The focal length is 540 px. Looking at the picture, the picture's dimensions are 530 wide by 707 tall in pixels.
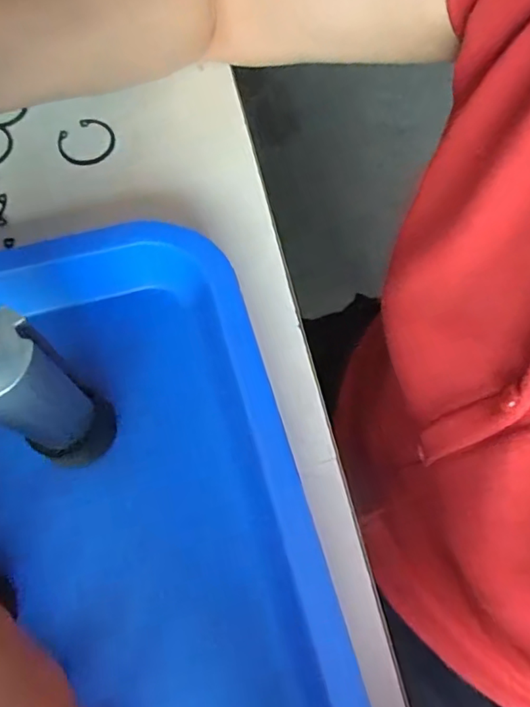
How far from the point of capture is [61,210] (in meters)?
0.315

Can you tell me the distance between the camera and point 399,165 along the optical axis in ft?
3.330

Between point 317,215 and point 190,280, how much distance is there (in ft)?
2.613

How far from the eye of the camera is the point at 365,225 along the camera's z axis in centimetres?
106.0

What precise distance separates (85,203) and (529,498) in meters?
0.272

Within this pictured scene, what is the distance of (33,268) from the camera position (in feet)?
0.871

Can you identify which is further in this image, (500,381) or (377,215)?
(377,215)

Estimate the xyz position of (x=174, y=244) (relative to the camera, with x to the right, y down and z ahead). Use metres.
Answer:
(-0.048, -0.058, 0.276)

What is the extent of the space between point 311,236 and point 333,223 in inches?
1.96

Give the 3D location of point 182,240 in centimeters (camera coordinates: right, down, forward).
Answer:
(-4.4, -6.0, 27.6)

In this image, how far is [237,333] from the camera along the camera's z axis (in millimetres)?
301

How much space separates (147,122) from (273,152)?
64.5 cm

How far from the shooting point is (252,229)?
318 millimetres

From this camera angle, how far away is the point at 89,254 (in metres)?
0.270

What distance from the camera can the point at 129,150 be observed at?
33.4 centimetres

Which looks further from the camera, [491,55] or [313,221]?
[313,221]

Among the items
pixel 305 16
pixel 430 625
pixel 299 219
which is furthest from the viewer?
pixel 299 219

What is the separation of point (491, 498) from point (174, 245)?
18.4cm

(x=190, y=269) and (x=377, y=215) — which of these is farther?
(x=377, y=215)

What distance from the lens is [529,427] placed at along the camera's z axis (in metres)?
0.208

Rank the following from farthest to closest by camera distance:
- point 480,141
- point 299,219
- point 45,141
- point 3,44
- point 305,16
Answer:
point 299,219, point 45,141, point 305,16, point 480,141, point 3,44

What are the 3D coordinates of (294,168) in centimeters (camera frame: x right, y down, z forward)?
(5.3, -34.5, 98.0)

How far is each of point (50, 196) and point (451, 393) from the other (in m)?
0.251
